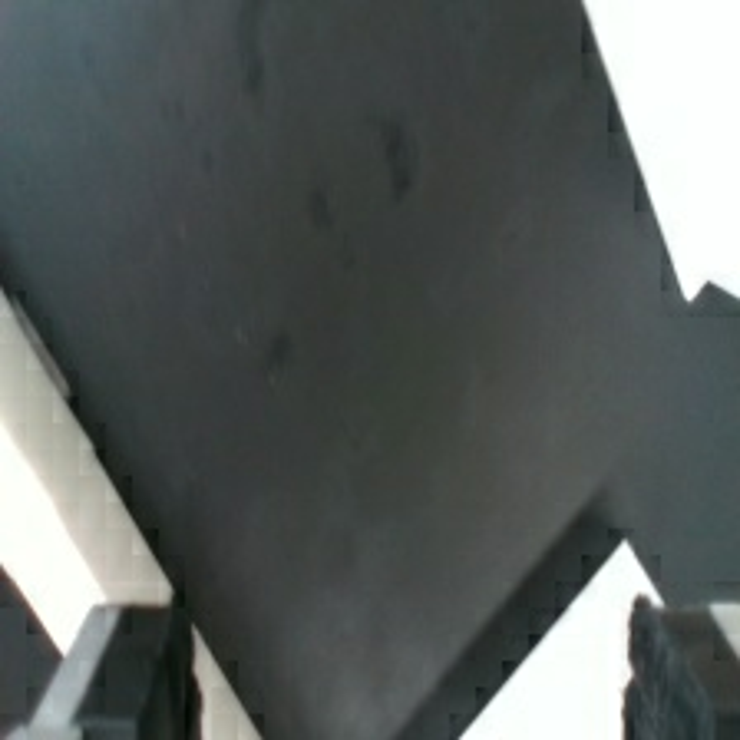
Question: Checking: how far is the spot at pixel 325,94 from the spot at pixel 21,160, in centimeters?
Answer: 10.7 centimeters.

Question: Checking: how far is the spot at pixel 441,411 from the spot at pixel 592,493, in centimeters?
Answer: 6.7 centimeters.

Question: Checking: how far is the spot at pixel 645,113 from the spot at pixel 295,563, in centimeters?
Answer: 16.4 centimeters.

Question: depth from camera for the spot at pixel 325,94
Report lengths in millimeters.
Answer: 183 millimeters.

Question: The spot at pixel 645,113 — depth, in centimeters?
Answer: 18.9 centimeters.

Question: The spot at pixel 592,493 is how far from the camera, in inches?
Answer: 8.4 inches.

